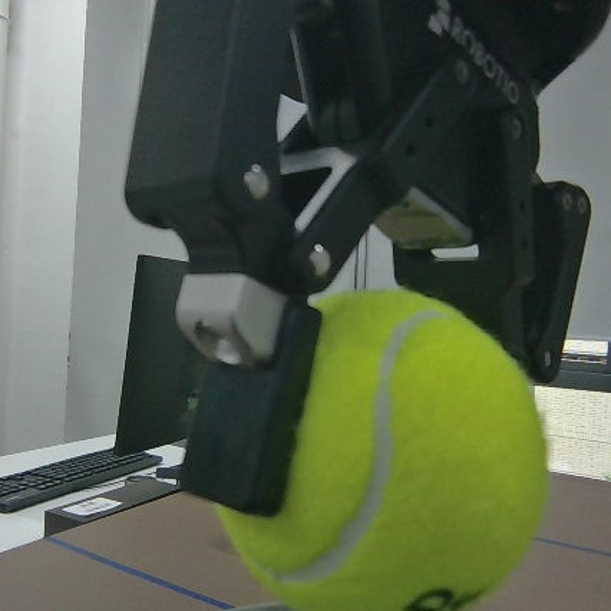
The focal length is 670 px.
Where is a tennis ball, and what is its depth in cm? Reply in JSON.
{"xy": [410, 512], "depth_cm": 11.3}
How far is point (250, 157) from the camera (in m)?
0.108
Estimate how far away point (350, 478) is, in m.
0.114
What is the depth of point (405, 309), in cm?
12.8
